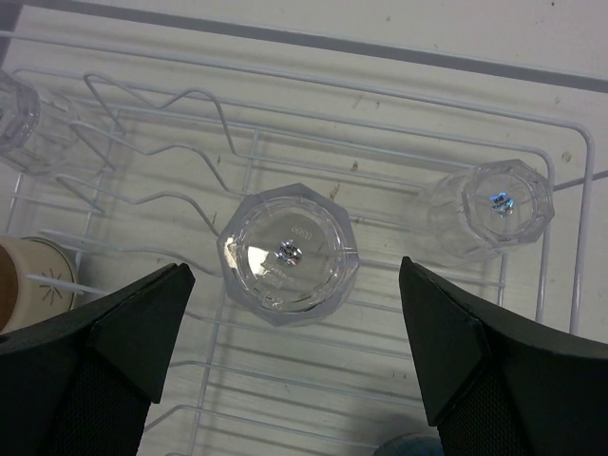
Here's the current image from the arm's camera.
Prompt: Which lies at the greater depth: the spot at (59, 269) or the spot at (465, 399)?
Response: The spot at (59, 269)

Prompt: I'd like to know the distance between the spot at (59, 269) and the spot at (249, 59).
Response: 214mm

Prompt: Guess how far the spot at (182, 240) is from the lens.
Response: 286mm

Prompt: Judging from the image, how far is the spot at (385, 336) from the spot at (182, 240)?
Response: 169mm

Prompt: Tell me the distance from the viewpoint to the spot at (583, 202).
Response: 279mm

